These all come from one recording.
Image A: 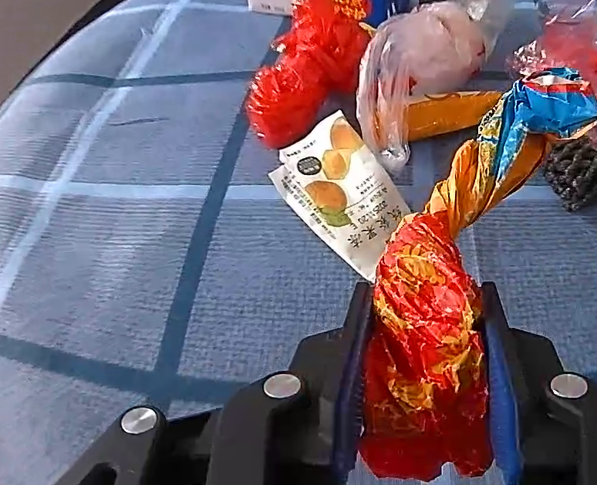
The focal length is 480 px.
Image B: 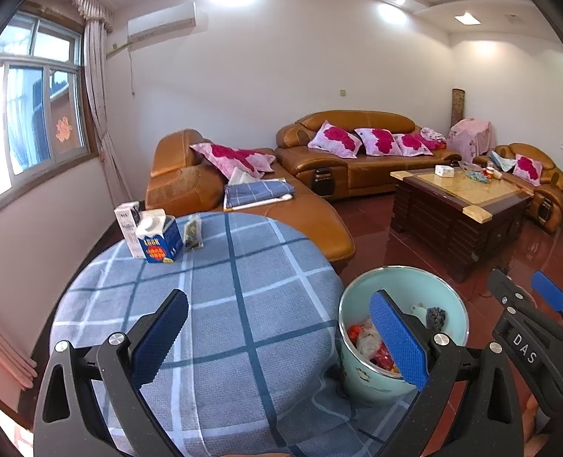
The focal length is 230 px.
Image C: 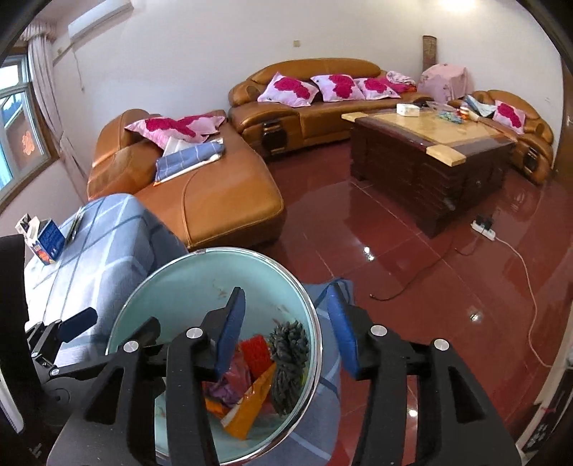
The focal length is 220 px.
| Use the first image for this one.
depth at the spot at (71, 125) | 29.3 cm |
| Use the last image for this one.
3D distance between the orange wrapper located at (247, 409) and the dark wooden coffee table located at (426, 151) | 99.9 cm |
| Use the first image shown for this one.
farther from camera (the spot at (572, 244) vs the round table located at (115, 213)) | the round table located at (115, 213) |
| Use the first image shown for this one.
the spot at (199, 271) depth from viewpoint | 21.6 cm |
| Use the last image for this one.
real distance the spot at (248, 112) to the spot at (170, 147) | 78.5 cm |
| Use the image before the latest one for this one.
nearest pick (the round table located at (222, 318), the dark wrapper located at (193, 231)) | the round table |
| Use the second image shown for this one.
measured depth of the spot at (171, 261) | 43.9 cm |
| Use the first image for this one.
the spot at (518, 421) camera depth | 6.9 cm |
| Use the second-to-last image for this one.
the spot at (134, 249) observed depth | 44.6 cm |
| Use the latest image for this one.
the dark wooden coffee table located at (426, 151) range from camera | 73.1 cm |
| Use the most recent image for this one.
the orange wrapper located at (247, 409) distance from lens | 21.0 cm |
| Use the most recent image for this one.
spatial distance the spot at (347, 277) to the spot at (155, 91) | 253.2 cm |
